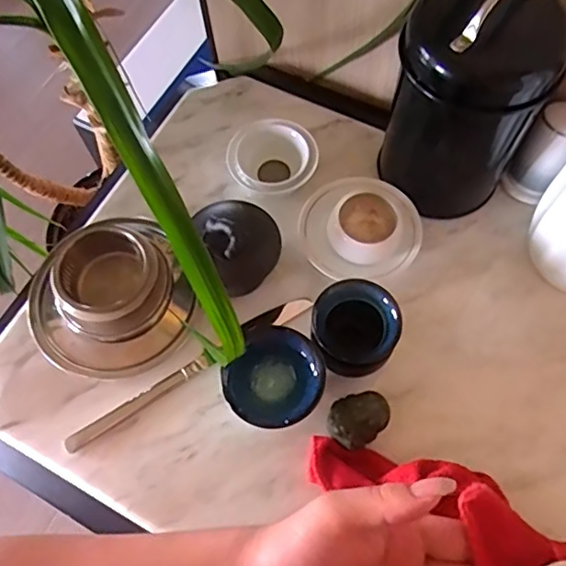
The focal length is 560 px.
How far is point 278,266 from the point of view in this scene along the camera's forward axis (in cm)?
44.7

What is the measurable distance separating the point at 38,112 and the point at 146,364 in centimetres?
137.2

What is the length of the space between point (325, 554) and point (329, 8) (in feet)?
1.342

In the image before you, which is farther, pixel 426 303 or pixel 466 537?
pixel 426 303

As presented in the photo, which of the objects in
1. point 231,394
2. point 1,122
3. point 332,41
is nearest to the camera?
point 231,394

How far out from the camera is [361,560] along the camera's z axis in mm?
273

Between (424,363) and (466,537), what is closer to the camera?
(466,537)

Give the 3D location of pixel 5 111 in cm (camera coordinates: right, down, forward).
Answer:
(-74.8, -46.3, 150.4)

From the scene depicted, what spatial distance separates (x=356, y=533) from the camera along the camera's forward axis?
262 mm

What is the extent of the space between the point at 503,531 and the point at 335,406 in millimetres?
139

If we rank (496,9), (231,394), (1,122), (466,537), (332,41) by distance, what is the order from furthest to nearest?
(1,122)
(332,41)
(231,394)
(496,9)
(466,537)

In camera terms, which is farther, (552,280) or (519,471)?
(552,280)

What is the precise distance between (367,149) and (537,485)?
295 mm

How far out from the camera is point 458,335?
16.76 inches

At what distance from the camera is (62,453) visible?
0.401m

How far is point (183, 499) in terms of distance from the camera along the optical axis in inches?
15.32

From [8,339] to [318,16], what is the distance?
0.369 m

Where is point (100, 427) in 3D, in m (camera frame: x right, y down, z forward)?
(-0.134, 0.106, 0.408)

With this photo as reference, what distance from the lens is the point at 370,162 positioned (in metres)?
0.481

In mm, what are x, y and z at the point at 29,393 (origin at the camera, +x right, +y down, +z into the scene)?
(-192, 84, 422)

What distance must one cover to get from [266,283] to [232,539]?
0.207 metres

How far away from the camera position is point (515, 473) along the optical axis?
386 millimetres

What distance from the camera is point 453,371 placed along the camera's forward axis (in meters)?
0.416
